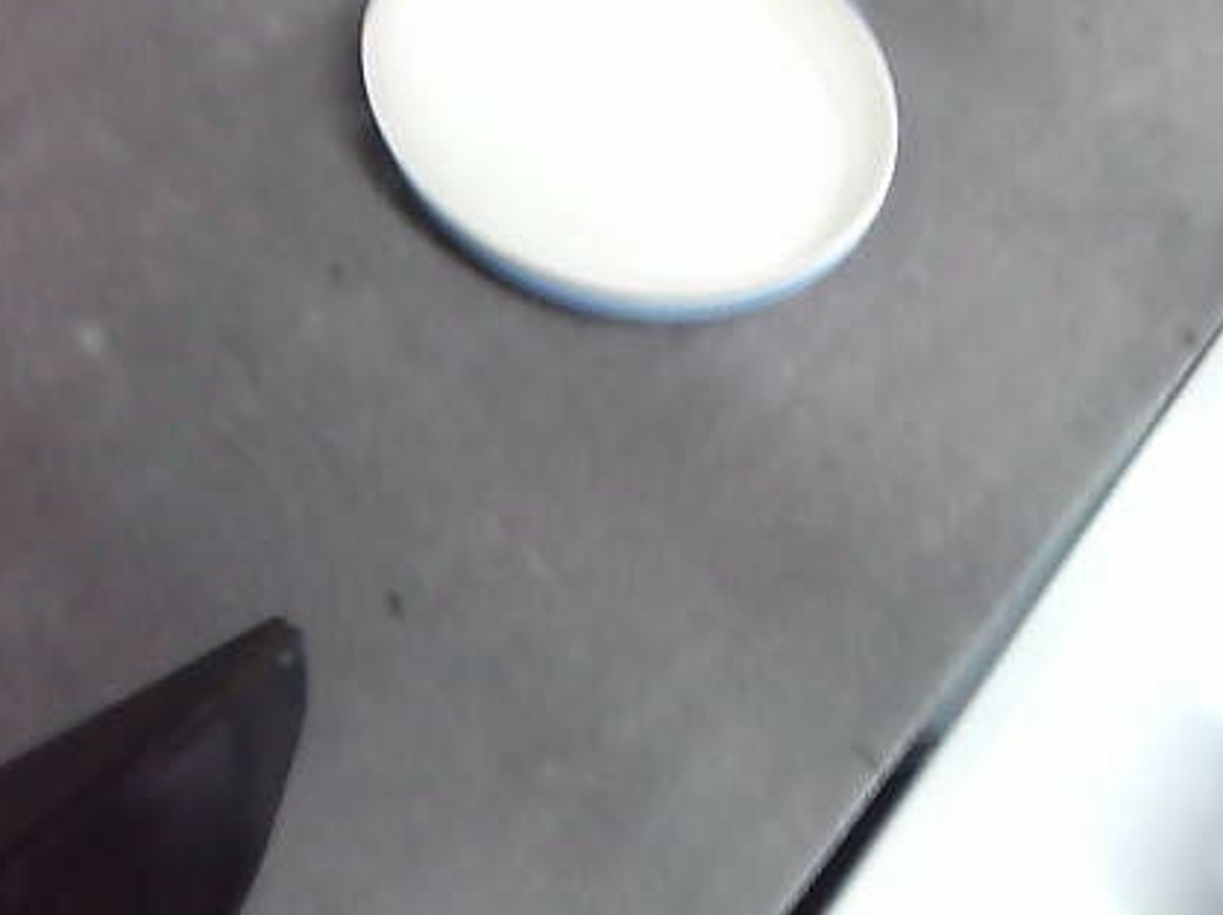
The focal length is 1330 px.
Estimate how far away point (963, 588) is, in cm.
46.5
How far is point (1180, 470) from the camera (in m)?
0.507
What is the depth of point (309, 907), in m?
0.376
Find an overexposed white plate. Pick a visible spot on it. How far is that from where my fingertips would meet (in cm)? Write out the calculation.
Where the fingertips would meet: pixel (812, 649), depth ≈ 12.3 cm
Overexposed white plate: pixel (626, 98), depth ≈ 52.7 cm
Forward = object depth - fingertip depth = 52.7 - 12.3 = 40.4 cm
Right of the fingertips ≈ -7.1 cm
Down from the fingertips ≈ -12.1 cm
Total distance = sqrt(forward^2 + right^2 + down^2) = sqrt(40.4^2 + (-7.1)^2 + (-12.1)^2) = 42.8 cm
